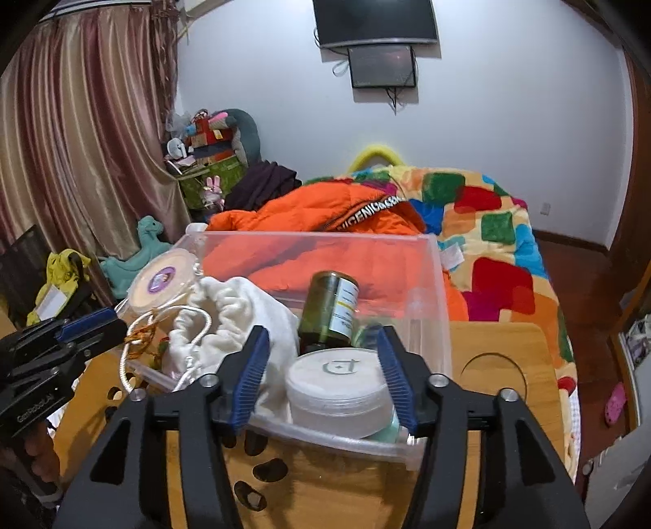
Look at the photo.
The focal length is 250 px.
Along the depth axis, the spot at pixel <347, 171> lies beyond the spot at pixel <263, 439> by 151.3 cm.
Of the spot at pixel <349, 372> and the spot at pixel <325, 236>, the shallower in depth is the spot at pixel <349, 372>.
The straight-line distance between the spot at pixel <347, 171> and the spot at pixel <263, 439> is 173.2 cm.
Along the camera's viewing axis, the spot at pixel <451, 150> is 132.7 cm out.
